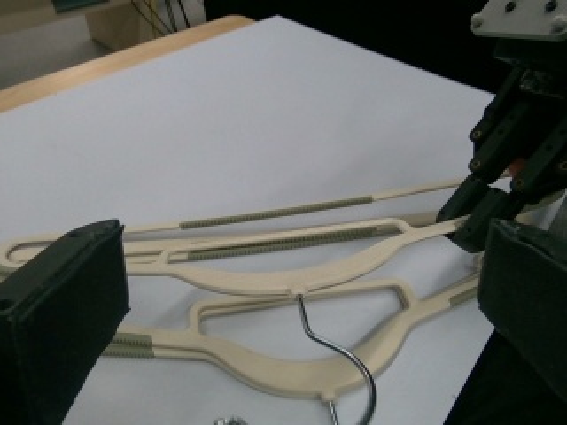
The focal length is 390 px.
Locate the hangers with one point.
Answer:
(259,266)

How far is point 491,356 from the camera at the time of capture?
26.1cm

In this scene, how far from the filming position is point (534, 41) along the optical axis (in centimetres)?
20.5

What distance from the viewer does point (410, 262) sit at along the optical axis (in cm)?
30.4

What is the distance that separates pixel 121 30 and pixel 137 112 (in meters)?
1.63

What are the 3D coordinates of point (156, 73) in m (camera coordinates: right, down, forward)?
(-0.165, -0.181, 0.491)

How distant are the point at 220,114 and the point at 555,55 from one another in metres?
0.31

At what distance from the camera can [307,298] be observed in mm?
274

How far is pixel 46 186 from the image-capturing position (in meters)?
0.33

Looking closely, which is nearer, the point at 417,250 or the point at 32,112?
the point at 417,250

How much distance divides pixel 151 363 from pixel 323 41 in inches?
20.82

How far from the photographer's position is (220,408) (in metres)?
0.22

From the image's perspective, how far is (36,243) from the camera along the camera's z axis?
278 mm

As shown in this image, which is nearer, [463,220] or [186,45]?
[463,220]

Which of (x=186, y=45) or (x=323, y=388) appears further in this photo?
(x=186, y=45)

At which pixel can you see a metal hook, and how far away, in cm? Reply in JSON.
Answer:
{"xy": [358, 362], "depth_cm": 24.2}

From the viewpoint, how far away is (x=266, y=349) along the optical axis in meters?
0.24

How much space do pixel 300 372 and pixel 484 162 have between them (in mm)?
172

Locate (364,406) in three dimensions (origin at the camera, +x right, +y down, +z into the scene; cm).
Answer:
(4.7, 11.3, 22.6)
